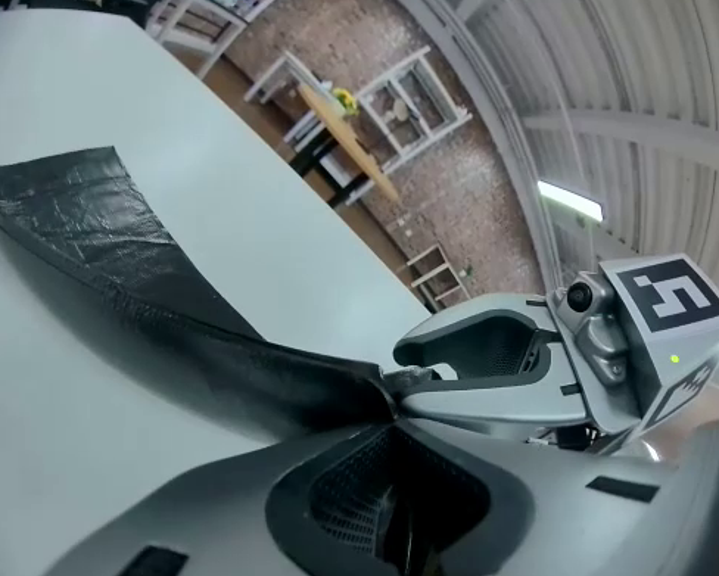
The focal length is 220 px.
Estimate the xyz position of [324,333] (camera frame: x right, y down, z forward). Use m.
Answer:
(-0.030, 0.039, 0.189)

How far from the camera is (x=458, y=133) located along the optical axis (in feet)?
9.236

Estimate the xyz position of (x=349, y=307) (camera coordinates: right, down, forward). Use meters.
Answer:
(-0.011, 0.021, 0.241)

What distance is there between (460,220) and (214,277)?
4161 millimetres

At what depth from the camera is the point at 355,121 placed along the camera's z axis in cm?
286.6

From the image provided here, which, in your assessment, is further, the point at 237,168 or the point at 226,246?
the point at 237,168

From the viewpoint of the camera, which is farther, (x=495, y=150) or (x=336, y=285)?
(x=495, y=150)

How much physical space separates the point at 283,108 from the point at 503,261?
190.95 inches

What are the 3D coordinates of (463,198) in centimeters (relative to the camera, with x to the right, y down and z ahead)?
(172.6, -156.8, 340.2)

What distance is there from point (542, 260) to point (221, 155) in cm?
552.0

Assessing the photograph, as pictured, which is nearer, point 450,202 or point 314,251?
point 314,251

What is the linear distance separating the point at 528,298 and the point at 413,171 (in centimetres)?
367.2

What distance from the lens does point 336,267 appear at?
0.263m

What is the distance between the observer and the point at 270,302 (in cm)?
16.1

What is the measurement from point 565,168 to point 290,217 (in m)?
4.032

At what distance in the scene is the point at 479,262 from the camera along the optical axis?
162.33 inches

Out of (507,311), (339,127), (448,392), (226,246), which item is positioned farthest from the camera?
(339,127)

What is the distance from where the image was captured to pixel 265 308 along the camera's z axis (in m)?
0.155

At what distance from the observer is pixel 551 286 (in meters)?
4.244

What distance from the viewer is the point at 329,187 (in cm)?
285.8

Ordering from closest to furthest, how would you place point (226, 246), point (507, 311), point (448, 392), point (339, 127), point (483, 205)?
point (448, 392) → point (507, 311) → point (226, 246) → point (339, 127) → point (483, 205)

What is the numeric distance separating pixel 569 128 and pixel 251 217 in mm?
2906

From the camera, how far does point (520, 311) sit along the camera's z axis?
126mm
